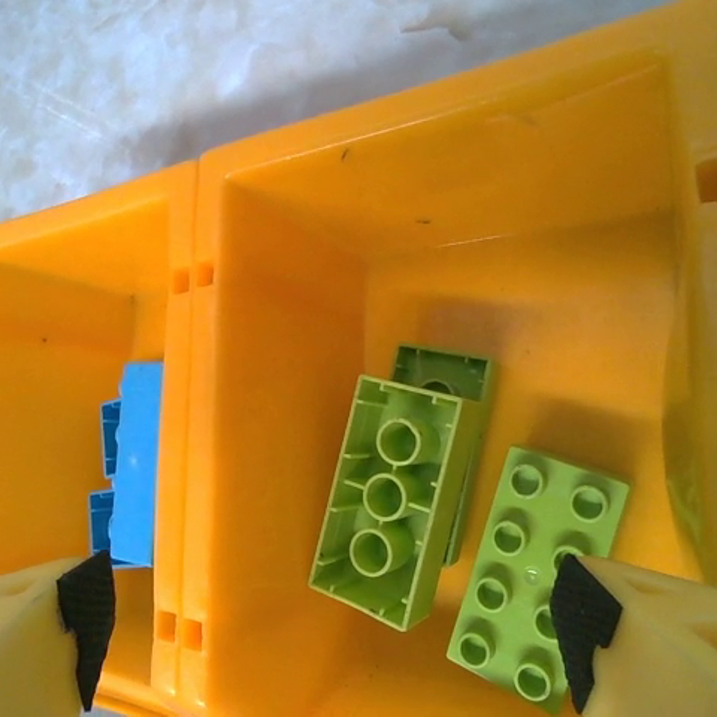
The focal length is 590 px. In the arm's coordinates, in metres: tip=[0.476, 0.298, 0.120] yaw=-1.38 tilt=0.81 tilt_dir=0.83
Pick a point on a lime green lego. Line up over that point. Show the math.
Lime green lego: at (557, 508)
Going straight down, the gripper lands at: (487, 535)
Offset right in the image ≈ 0.019 m
Offset up in the image ≈ 0.008 m
Image right, in the arm's axes = (cos(yaw), sin(yaw)) = (cos(-1.38), sin(-1.38)) = (0.190, -0.982)
Image up, in the arm's axes = (-sin(yaw), cos(yaw)) = (0.982, 0.190)
Move = offset right × image right + offset up × image up = 0.019 × (0.190, -0.982) + 0.008 × (0.982, 0.190) = (0.011, -0.017) m
New position = tip + move = (0.476, 0.298) + (0.011, -0.017) = (0.487, 0.281) m
Length of the move = √(0.011² + (-0.017)²) = 0.02025 m
Already lined up (within 0.02 m)? 0.02025 ≥ 0.02, so no
